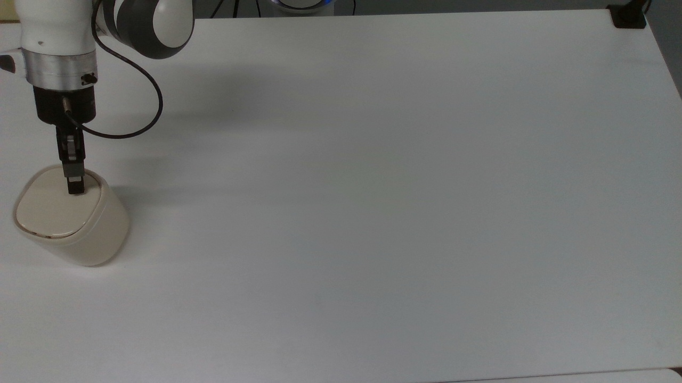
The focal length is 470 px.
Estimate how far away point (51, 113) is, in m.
0.644
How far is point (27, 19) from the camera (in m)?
0.579
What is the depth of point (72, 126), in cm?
66.1
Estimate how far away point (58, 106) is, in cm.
64.0
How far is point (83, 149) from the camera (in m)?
0.703
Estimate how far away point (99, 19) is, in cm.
63.6
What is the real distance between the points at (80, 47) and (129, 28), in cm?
7.4
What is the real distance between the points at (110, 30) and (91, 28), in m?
0.026
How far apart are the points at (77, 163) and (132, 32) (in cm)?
20.4
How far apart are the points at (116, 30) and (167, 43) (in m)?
0.069
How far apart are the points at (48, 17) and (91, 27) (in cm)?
6.6
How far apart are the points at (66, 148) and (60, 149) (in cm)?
2.2
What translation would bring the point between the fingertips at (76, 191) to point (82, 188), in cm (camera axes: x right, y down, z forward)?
1.2, -0.4, -0.5
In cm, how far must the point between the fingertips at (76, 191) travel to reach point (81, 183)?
2.0
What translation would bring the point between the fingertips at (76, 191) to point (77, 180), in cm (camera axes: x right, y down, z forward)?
1.4, -1.6, -2.2
